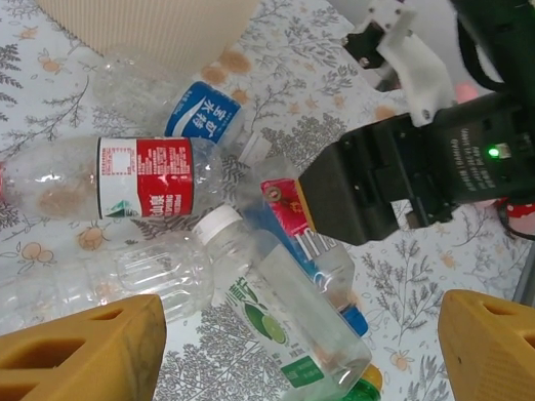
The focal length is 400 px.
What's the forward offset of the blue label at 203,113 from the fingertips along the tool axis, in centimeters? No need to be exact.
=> 26
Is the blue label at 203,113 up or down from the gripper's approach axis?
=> down
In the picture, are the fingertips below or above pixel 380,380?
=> above
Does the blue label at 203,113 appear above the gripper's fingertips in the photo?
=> yes
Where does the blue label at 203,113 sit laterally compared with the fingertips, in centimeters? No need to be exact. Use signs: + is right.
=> -8
